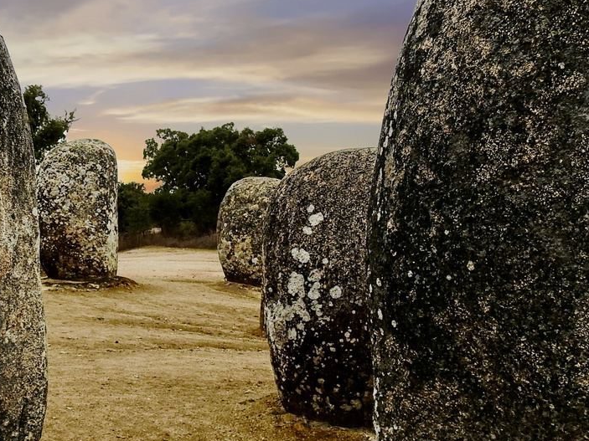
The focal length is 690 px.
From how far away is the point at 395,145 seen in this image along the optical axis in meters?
2.58

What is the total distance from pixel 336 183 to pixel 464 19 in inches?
128

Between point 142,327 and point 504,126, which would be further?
point 142,327

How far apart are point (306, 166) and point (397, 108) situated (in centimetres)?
341

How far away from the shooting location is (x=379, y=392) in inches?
101

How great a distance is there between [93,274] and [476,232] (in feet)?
38.7

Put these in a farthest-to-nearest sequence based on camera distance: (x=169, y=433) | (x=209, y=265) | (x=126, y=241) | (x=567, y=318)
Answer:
(x=126, y=241), (x=209, y=265), (x=169, y=433), (x=567, y=318)

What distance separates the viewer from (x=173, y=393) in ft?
21.3

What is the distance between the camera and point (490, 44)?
2312 mm

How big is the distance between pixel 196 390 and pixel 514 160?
513 centimetres

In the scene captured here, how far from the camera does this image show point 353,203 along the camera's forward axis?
216 inches

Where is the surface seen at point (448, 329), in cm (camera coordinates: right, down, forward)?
(50, 36, 232)

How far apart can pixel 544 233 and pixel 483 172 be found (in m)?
0.27

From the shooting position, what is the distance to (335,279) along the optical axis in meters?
5.40

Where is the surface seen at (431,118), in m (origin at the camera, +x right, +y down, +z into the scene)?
(0.45, -0.34, 2.42)

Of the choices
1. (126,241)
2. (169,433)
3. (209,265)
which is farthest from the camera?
(126,241)

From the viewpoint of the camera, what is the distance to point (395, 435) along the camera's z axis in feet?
8.18

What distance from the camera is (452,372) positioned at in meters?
2.31

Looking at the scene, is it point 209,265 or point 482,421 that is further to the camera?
point 209,265

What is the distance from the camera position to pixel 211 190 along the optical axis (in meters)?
34.9

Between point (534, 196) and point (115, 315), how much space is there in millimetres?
9599

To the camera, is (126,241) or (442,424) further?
(126,241)

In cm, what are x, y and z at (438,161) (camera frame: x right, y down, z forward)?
(47, -19, 237)
